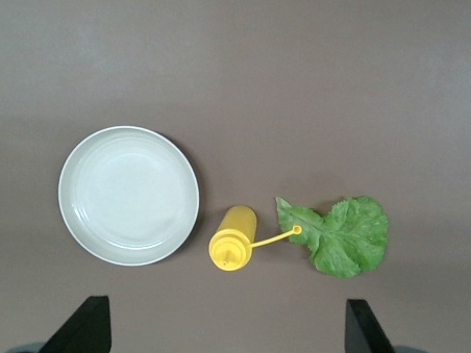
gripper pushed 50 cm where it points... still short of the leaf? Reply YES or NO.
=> NO.
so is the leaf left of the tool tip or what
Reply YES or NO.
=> NO.
